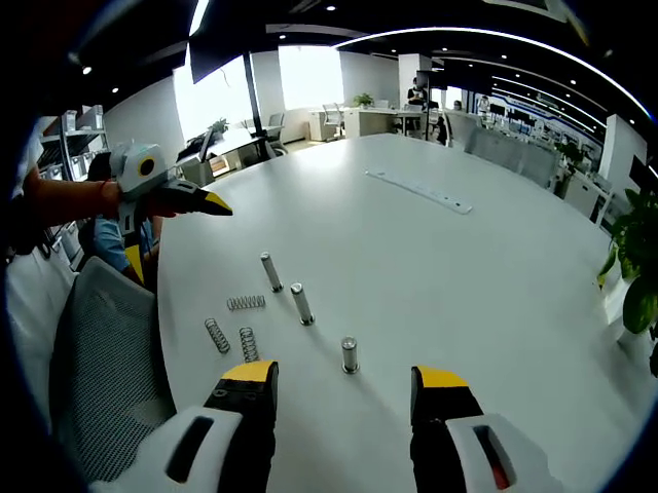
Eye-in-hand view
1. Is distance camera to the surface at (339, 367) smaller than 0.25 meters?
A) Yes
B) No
A)
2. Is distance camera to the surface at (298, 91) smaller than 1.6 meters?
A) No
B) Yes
A)
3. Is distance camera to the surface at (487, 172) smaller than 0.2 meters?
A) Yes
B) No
B)
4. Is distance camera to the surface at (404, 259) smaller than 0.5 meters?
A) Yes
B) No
A)
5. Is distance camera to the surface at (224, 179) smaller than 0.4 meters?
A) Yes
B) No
B)
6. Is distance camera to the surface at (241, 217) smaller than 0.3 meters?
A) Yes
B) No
B)
